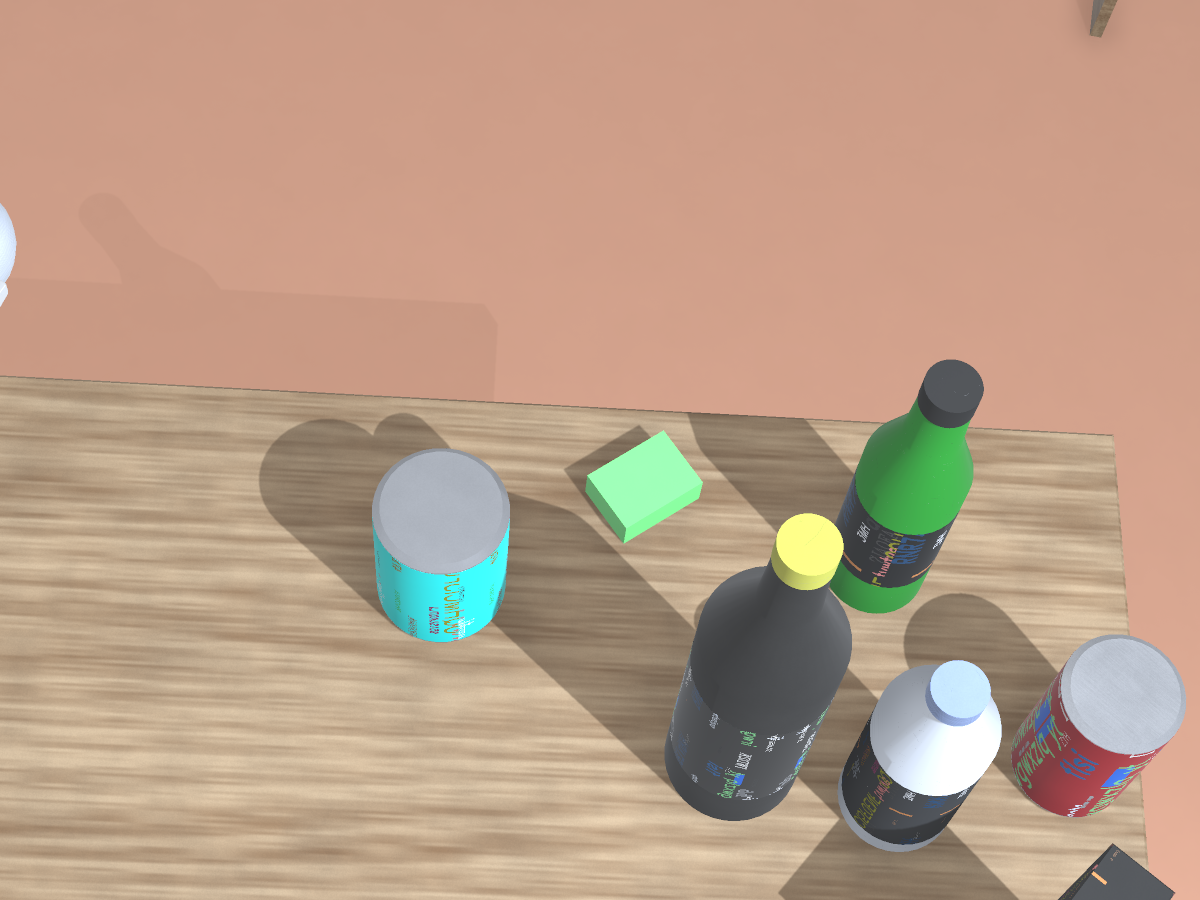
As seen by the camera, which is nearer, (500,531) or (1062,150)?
(500,531)

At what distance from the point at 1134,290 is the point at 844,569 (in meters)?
1.35

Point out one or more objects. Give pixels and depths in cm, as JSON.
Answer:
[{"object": "block", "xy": [643, 486], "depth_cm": 130.2}, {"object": "can", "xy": [441, 544], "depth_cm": 118.3}]

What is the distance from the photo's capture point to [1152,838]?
2238 millimetres

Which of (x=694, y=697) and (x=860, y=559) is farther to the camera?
(x=860, y=559)

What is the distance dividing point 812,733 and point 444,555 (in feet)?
0.70

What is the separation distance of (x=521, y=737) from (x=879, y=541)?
0.753 ft

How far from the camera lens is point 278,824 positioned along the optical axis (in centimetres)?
122.4

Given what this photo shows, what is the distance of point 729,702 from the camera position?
3.557 feet

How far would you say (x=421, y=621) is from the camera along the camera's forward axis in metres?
1.25

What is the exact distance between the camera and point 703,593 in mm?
1300

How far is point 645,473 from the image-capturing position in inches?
51.42

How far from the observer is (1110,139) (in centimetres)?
260.5

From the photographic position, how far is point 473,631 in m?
1.27

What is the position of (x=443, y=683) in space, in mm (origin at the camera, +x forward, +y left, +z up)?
(1266, 89, -133)

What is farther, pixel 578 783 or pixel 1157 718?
pixel 578 783

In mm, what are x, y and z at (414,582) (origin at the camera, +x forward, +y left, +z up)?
(1197, 100, -71)

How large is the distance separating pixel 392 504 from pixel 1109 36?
172.6 centimetres
